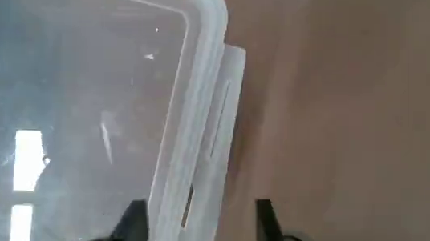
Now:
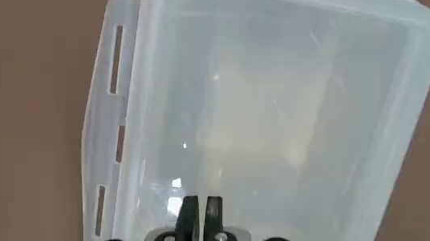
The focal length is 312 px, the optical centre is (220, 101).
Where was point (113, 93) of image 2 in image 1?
out of view
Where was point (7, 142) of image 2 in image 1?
out of view
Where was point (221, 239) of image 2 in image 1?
on the gripper
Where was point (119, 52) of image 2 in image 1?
out of view
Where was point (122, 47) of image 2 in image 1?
out of view
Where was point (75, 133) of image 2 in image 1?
out of view
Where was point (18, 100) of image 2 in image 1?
out of view
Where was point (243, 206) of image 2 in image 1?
out of view
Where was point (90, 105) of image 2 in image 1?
out of view
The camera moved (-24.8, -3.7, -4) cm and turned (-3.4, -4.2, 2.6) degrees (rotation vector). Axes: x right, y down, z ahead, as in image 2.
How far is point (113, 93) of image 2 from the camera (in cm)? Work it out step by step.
Same point in image 1: out of view, so can't triangulate
Depth by eye ≈ 28.9 cm
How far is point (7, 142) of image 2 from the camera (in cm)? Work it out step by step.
Same point in image 1: out of view, so can't triangulate
Depth by eye ≈ 30.6 cm
